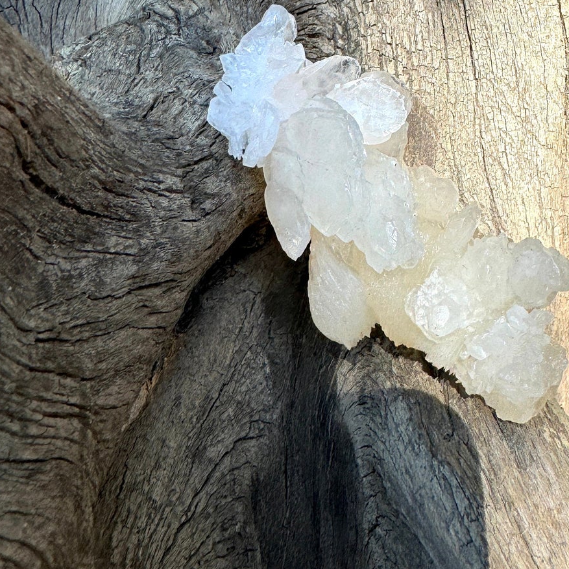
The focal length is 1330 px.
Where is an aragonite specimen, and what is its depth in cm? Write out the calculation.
Position in the image: (385, 222)
Opposite edges: (235, 50), (546, 399)
Apparent size = √((546 − 235)² + (399 − 50)²) = 467 px
Physical size ≈ 15.3 cm
Distance from the camera = focal length × physical size / apparent size = 1330 × 15.3 / 467 = 43.6 cm
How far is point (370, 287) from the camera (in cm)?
43.7
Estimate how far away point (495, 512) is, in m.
0.416
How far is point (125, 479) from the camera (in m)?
0.419
